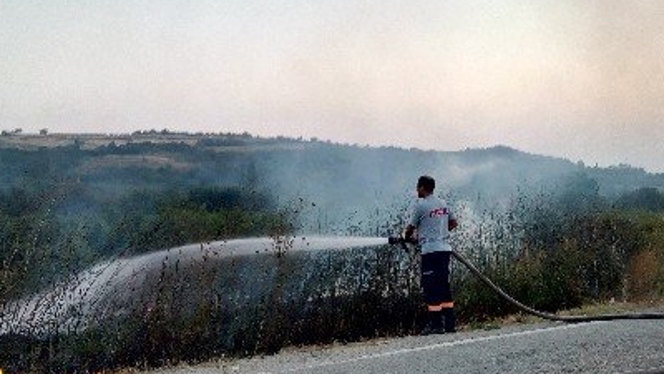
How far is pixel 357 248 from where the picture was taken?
1259 centimetres

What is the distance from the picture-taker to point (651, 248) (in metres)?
18.5

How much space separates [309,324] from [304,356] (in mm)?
1618

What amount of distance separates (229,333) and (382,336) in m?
2.37

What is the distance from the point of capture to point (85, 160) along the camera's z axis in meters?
58.8

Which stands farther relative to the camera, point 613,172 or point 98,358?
point 613,172

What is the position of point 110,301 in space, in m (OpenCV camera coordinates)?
(-2.42, 1.25, 10.19)

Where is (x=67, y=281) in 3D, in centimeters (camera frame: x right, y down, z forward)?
(-281, 100, 992)

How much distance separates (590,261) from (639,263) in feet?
4.95

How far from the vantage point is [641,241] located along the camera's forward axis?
1838 cm

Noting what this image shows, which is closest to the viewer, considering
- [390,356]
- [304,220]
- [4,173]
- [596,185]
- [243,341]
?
[390,356]

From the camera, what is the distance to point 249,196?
16.2 meters

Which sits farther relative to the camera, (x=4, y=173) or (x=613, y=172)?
(x=613, y=172)

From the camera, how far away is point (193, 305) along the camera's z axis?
10484 millimetres

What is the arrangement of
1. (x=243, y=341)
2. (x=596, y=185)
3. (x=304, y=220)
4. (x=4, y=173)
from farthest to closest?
(x=4, y=173), (x=596, y=185), (x=304, y=220), (x=243, y=341)

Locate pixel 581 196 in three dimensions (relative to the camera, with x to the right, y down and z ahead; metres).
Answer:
(5.12, 0.21, 19.34)

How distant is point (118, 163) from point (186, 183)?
1281 cm

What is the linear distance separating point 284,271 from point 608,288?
24.8ft

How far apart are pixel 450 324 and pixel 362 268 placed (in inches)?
60.4

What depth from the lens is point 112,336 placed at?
9.96m

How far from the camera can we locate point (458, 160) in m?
55.4

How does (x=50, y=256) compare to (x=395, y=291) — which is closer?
(x=50, y=256)

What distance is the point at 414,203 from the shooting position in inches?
465
